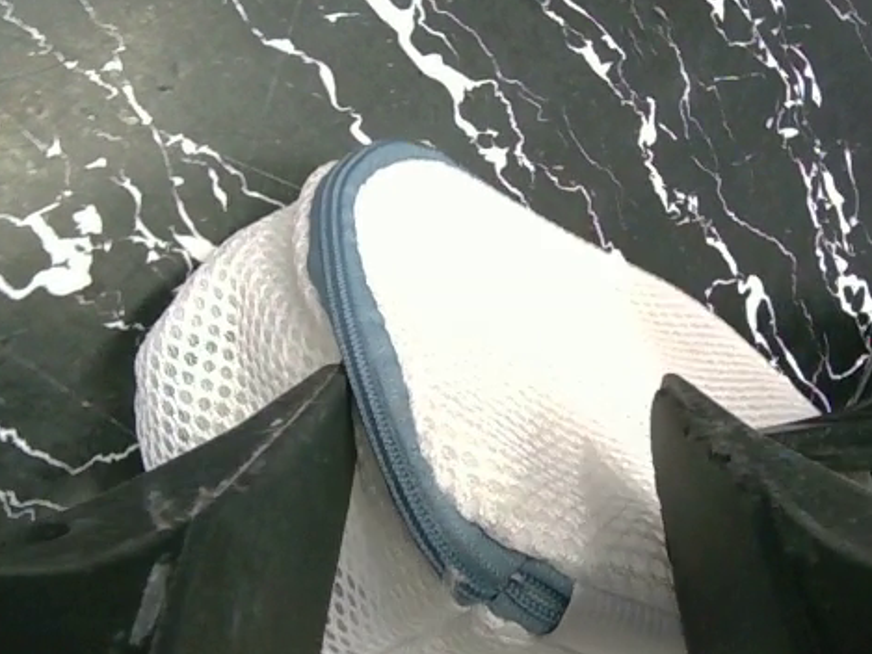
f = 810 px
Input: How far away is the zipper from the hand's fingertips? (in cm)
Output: 3.3
